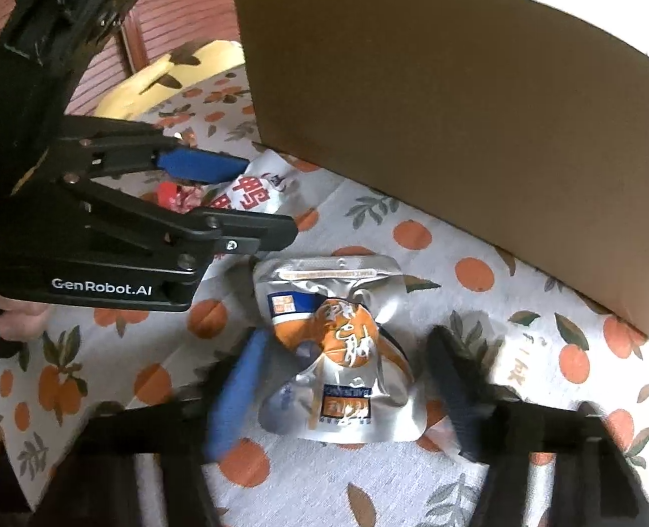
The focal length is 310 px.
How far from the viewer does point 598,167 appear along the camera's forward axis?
0.252 feet

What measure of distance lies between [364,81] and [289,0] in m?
0.057

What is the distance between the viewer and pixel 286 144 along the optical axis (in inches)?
7.57

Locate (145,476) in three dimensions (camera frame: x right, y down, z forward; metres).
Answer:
(-0.076, 0.088, 0.088)

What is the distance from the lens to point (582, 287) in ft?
0.386

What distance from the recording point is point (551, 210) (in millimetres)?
106

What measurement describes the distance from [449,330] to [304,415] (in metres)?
0.069

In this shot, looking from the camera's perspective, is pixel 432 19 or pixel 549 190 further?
pixel 549 190

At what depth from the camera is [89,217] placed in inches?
2.96

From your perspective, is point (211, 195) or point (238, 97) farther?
point (238, 97)

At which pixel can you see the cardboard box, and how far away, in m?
[478,149], 0.111 m

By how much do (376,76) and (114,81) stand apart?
0.721 metres

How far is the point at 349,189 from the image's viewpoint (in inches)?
6.92

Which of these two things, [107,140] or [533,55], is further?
[107,140]

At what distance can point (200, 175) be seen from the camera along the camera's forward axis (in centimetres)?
16.2

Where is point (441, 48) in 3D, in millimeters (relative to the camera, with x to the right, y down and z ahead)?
(42, -80, 87)

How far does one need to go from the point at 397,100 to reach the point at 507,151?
52mm

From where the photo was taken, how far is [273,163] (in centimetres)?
16.7
